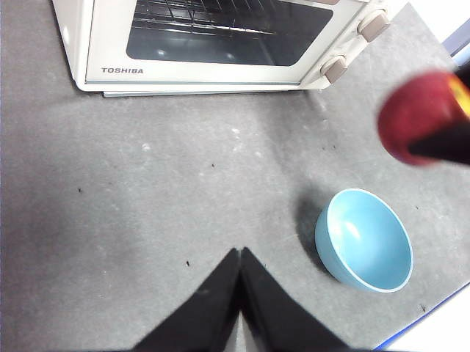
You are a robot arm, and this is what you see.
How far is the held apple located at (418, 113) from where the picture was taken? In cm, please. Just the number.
22.7
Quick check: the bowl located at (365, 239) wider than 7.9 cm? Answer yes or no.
yes
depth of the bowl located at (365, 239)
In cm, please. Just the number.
43.1
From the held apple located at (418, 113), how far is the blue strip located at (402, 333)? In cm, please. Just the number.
30.2
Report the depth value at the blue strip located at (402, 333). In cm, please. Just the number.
40.5
